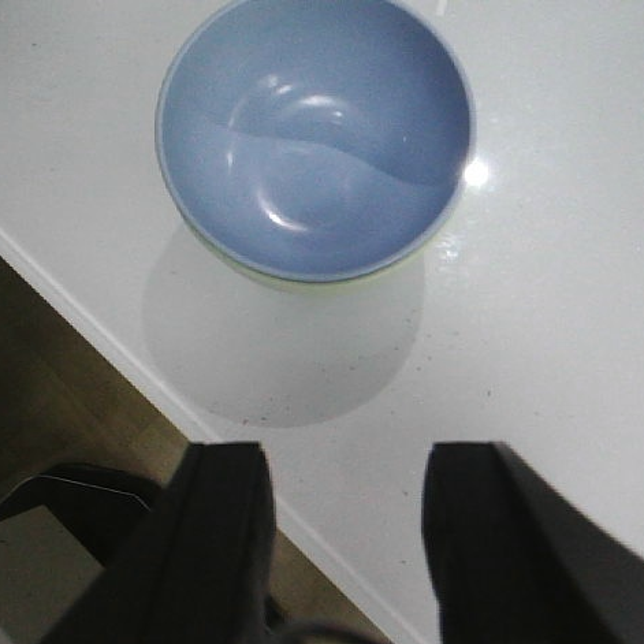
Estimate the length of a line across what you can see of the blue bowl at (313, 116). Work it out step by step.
True size: about 13.2 cm
Edges: (157, 140), (469, 140)
Apparent size = 469 - 157 = 312 px
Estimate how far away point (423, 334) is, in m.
0.331
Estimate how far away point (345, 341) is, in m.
0.330
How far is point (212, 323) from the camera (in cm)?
33.3
